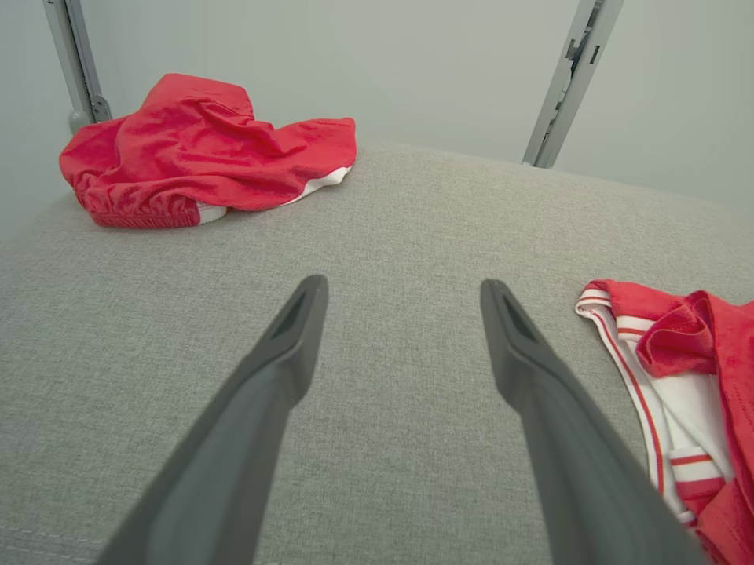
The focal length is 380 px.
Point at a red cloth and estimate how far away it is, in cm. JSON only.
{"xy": [159, 162], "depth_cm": 30.1}
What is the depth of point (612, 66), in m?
0.764
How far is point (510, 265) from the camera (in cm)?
31.4
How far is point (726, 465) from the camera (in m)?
0.199
